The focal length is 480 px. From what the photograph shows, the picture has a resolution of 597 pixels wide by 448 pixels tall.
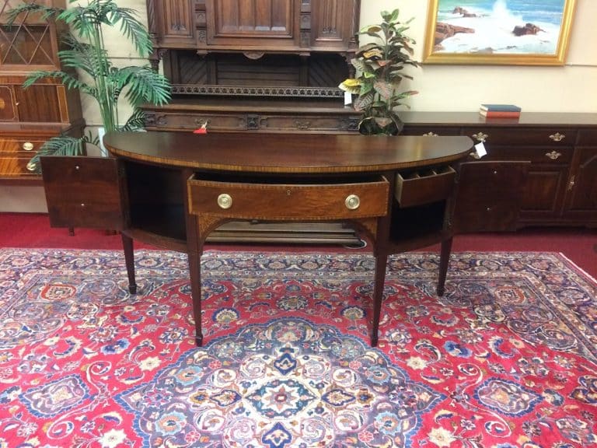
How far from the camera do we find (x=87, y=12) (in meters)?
2.99

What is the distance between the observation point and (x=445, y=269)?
2645 millimetres

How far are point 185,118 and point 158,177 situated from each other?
899 millimetres

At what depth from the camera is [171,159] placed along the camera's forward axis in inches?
75.9

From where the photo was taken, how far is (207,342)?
2281 mm

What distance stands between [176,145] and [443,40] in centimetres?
240

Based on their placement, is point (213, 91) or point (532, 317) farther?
point (213, 91)

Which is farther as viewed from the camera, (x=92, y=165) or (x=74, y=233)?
(x=74, y=233)

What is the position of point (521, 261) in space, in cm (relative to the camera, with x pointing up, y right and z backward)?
(-25, 148, -316)

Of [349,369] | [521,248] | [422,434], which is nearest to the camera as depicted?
[422,434]

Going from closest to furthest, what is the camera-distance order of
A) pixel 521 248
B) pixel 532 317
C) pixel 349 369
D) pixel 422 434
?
pixel 422 434 → pixel 349 369 → pixel 532 317 → pixel 521 248

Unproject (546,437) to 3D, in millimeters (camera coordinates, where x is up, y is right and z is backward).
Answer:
(-782, 907, -1751)

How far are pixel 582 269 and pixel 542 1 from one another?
1.99 meters

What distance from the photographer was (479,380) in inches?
80.4

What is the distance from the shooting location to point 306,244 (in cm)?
336

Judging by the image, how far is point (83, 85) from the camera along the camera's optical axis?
126 inches

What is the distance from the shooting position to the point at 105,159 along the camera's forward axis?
6.78ft

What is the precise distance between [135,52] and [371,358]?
283 cm

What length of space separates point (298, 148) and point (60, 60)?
2.12m

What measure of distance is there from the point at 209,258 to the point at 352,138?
1.28m

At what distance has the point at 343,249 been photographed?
3326 millimetres

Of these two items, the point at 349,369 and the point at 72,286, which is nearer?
the point at 349,369

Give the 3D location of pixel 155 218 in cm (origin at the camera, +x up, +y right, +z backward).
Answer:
(3, -69, -231)
